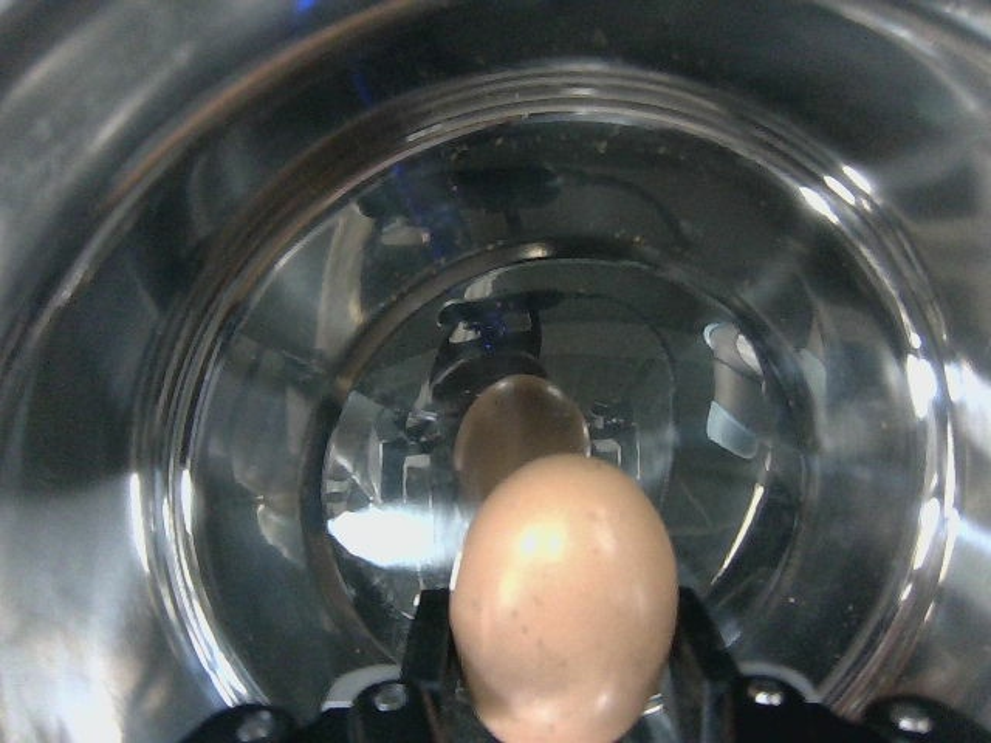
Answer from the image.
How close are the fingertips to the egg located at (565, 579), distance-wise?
0.041 m.
